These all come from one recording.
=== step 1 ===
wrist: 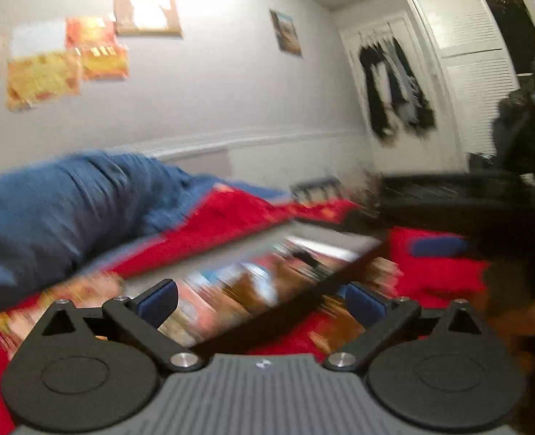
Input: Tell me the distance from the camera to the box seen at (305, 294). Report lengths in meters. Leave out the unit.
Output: 0.25
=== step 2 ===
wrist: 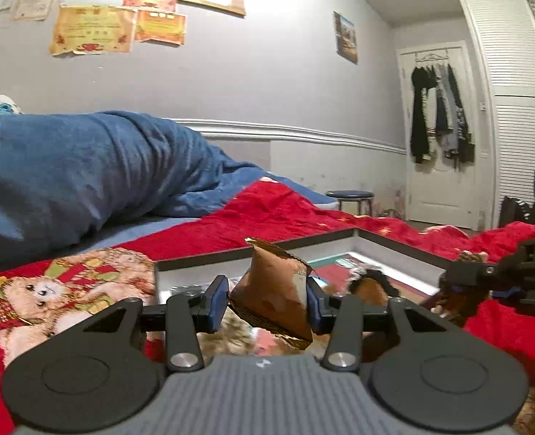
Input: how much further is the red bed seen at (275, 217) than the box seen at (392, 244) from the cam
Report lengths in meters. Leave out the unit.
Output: 0.28
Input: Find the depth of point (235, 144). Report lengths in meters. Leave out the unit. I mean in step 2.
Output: 1.34
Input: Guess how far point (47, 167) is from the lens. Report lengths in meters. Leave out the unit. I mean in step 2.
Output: 0.35
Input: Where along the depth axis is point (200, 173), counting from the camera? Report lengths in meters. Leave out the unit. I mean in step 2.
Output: 0.81
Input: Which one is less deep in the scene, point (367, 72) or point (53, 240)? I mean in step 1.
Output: point (53, 240)
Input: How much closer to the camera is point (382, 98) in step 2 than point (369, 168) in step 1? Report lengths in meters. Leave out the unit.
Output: 0.56
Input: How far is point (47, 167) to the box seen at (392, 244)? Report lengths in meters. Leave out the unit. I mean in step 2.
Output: 0.59
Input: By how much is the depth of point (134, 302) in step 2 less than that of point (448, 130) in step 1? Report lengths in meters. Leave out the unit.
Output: 2.17
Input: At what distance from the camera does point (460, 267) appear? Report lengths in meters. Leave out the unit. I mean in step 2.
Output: 0.16
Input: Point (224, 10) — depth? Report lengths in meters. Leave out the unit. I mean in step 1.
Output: 1.51
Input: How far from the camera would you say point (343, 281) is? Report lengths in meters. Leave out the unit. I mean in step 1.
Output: 0.27
